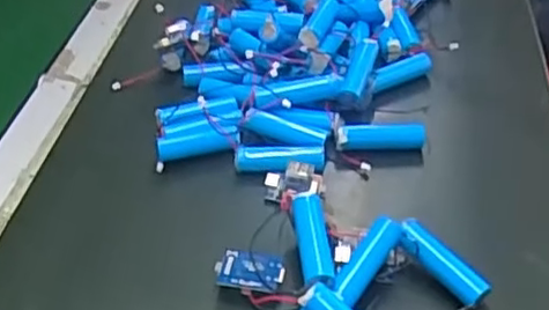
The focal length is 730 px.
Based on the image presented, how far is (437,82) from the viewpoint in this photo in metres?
0.497

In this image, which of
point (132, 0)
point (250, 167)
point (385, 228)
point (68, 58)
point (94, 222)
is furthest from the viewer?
point (132, 0)

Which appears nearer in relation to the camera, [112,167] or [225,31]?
[112,167]

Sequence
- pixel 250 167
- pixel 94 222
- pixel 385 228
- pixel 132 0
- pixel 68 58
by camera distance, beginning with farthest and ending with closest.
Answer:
pixel 132 0 > pixel 68 58 > pixel 94 222 > pixel 250 167 > pixel 385 228

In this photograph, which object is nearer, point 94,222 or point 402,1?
point 94,222

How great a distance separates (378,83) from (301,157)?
91mm

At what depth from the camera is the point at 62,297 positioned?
0.473 metres

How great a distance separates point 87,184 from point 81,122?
4.3 cm

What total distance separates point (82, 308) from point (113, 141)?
0.115 metres

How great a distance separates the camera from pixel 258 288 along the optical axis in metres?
0.344

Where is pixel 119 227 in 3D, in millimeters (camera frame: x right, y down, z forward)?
(-100, 47, 463)

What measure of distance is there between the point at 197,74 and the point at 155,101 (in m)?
0.037

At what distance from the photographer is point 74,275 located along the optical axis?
0.470m

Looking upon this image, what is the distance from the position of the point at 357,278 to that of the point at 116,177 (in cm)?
17.7

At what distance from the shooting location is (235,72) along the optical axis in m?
0.478

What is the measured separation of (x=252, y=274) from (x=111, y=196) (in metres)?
0.140

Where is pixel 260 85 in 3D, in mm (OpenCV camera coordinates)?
(-9, -44, 453)

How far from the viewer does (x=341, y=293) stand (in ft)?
1.095

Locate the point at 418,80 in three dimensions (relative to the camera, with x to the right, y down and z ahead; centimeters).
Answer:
(9.5, -5.0, 49.2)

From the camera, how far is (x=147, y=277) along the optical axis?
18.87 inches

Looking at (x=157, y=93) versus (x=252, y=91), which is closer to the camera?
(x=252, y=91)

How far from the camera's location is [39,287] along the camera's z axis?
0.468 m

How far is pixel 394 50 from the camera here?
49.9cm
